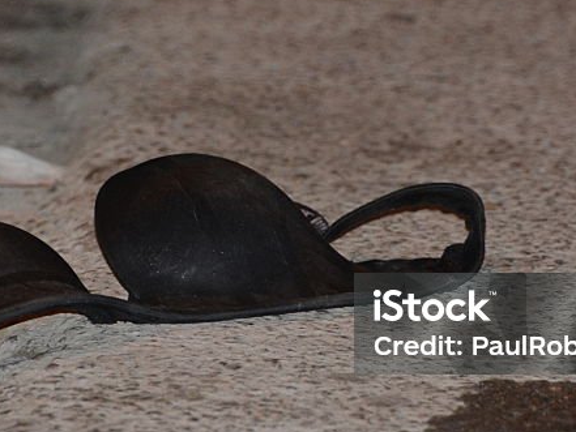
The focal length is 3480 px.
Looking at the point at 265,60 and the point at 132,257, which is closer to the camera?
the point at 132,257

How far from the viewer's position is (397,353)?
5.10m

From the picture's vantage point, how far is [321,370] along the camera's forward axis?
496 centimetres

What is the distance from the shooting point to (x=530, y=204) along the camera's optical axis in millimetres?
6275

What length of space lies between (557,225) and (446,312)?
2.39 feet

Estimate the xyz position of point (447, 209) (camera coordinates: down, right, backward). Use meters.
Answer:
(-0.01, 0.28, -6.23)

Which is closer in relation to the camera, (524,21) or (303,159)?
(303,159)

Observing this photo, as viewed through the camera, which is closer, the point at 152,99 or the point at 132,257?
the point at 132,257

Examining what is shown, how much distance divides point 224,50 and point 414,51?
1.44 feet

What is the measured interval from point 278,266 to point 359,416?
2.80 feet

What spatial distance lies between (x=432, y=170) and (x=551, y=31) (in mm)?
1666

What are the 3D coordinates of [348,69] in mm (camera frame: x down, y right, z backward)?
(-321, 132, -7649)

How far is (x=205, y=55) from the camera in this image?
25.4 ft

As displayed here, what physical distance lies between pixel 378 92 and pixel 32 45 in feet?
4.21

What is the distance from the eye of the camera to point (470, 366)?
198 inches

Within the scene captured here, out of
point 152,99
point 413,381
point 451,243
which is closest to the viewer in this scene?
point 413,381

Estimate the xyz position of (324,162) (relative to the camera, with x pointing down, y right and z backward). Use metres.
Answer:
(-0.10, 0.07, -6.63)

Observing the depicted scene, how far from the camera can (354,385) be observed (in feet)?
15.9

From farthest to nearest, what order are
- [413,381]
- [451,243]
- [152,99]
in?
[152,99] > [451,243] > [413,381]

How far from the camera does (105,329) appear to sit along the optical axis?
526 cm

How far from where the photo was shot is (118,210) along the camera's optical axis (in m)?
5.60

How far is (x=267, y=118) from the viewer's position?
707 centimetres

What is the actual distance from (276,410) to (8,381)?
17.3 inches
